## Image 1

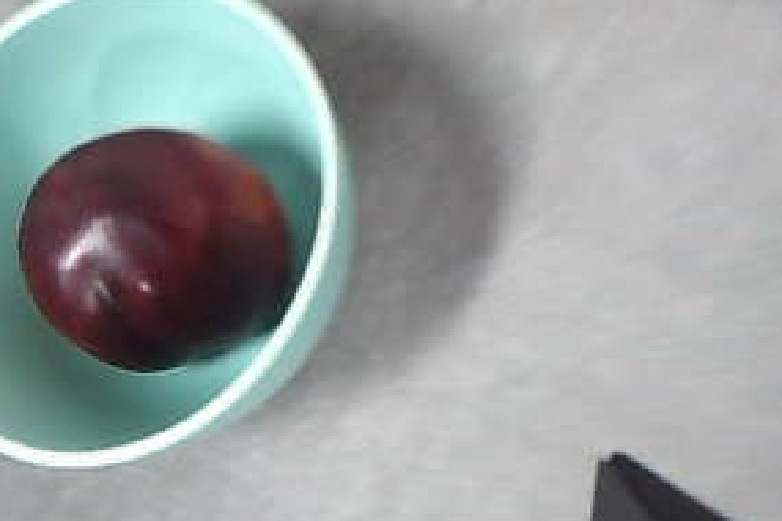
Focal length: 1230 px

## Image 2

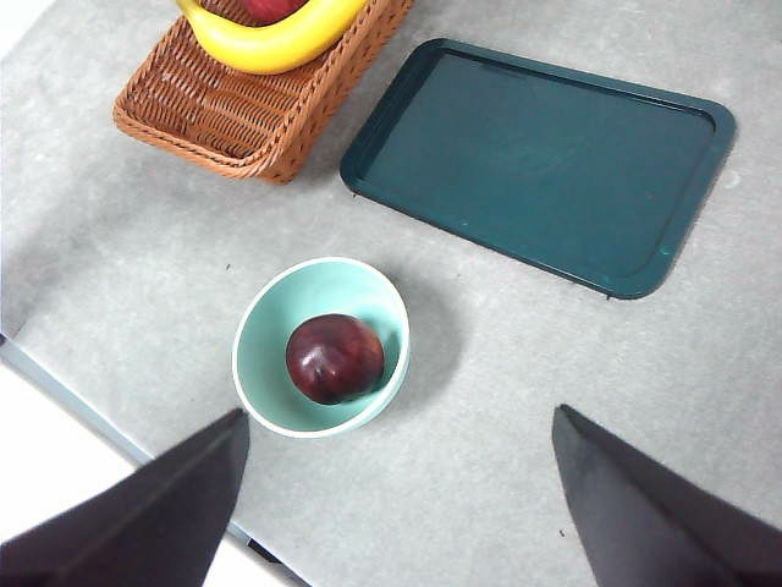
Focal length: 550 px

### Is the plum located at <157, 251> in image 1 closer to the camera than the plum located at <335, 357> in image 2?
yes

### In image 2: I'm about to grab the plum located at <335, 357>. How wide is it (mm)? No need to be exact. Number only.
62

